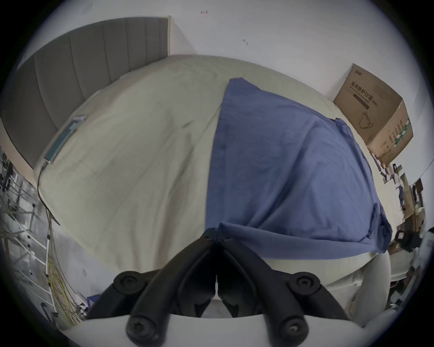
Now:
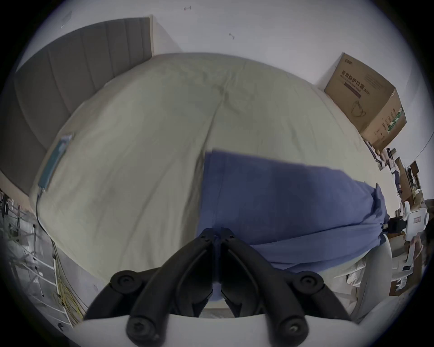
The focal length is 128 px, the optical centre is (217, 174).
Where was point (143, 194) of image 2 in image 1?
[141, 173]
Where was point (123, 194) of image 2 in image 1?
[123, 172]
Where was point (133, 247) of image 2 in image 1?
[123, 222]
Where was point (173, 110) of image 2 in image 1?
[181, 103]
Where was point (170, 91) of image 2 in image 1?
[180, 87]
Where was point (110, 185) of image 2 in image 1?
[112, 163]
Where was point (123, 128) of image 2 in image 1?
[132, 116]
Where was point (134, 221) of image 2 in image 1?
[129, 197]
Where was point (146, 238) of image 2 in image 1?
[137, 214]
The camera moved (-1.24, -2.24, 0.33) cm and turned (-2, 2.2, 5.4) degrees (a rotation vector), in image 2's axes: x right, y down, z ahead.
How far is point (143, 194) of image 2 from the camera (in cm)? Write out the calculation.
Same point in image 1: (141, 173)
Lens distortion: too large to triangulate
Estimated depth ≈ 14.5 cm
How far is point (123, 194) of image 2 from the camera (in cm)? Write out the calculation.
Same point in image 1: (123, 172)
Lens distortion: too large to triangulate
Estimated depth ≈ 14.0 cm
